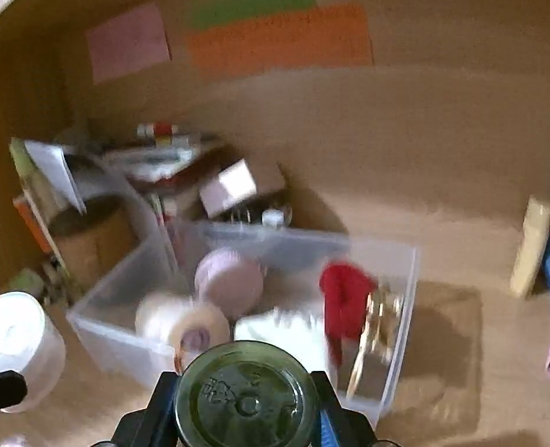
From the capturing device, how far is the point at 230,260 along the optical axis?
1.036 ft

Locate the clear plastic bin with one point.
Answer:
(399, 279)

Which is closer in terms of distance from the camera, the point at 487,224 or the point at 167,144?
the point at 487,224

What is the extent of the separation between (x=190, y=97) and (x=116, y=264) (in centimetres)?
22.3

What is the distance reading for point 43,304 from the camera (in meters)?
0.414

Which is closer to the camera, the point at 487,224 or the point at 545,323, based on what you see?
the point at 545,323

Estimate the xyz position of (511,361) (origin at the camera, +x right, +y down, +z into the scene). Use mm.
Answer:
(208, 105, 246)

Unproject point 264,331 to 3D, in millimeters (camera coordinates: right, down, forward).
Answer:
(-7, 76, 247)

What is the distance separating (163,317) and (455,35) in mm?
358

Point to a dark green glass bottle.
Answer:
(246,408)

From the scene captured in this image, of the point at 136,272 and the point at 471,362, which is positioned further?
the point at 136,272

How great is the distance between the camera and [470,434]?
0.652 feet

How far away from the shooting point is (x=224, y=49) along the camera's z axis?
380 mm

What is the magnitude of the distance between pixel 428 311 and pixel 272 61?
11.76 inches

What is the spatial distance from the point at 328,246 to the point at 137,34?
36.3cm

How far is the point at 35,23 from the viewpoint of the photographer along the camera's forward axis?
33.5cm

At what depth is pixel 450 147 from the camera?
1.094 feet

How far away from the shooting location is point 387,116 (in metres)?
0.348

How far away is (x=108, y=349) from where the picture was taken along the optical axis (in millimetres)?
259
